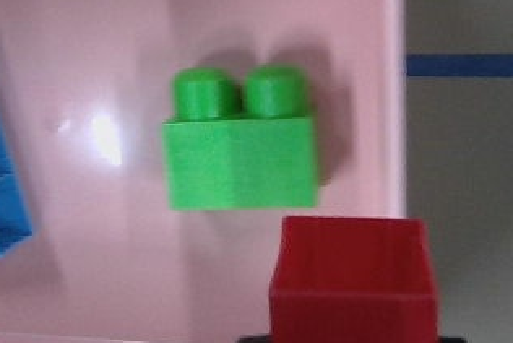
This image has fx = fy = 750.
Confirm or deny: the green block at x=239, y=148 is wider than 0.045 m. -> Yes
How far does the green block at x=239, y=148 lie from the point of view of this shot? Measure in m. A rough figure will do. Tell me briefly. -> 0.30 m, roughly.
